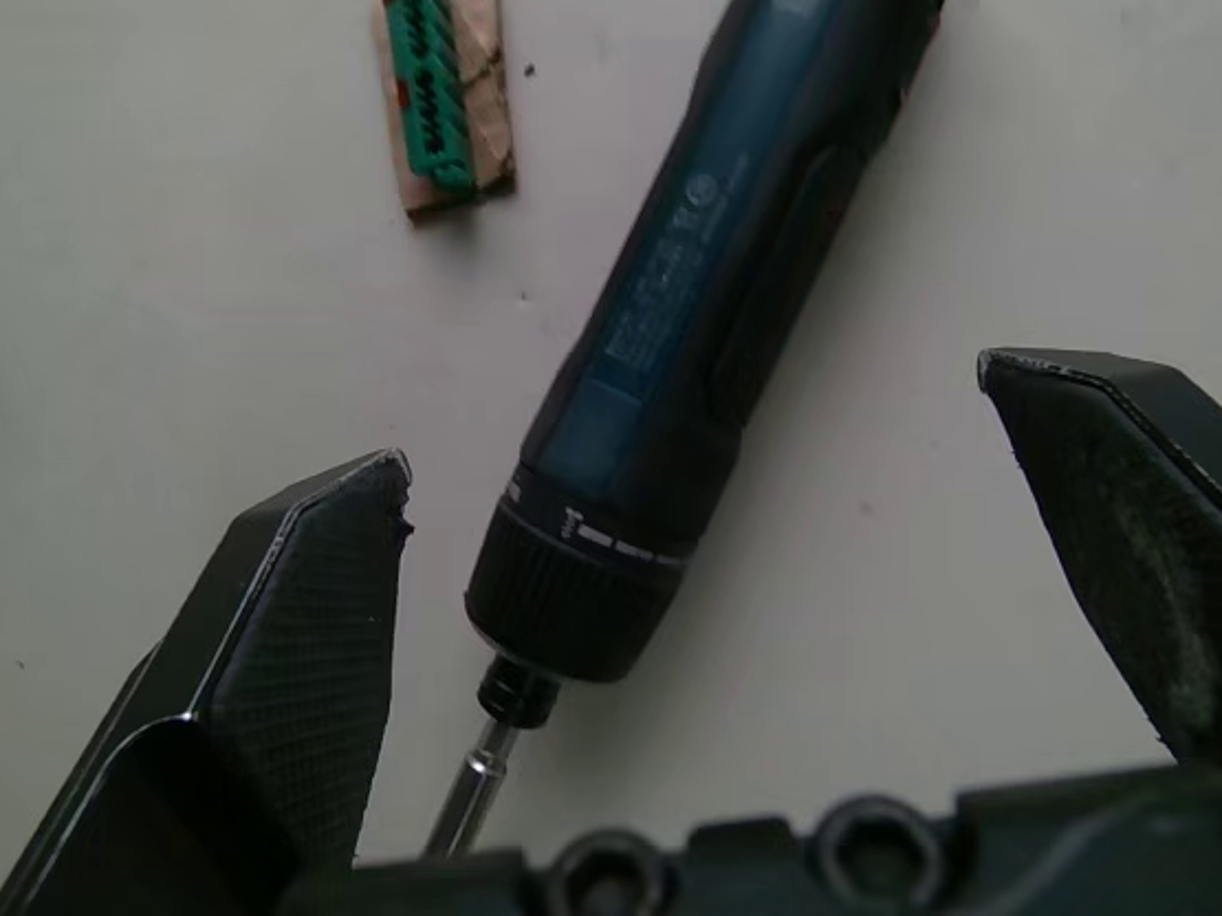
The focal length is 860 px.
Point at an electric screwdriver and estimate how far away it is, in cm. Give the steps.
Position in the image: (820, 40)
Edge pixels: (595, 309), (763, 387)
Size in pixels = sqrt((763 - 595)**2 + (387 - 309)**2) = 185 px
Physical size ~ 3.4 cm
Depth = focal length * physical size / size in pixels = 860 * 3.4 / 185 = 15.8 cm
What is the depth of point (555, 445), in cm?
15.1
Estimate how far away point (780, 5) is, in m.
0.149
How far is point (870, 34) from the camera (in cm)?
14.8
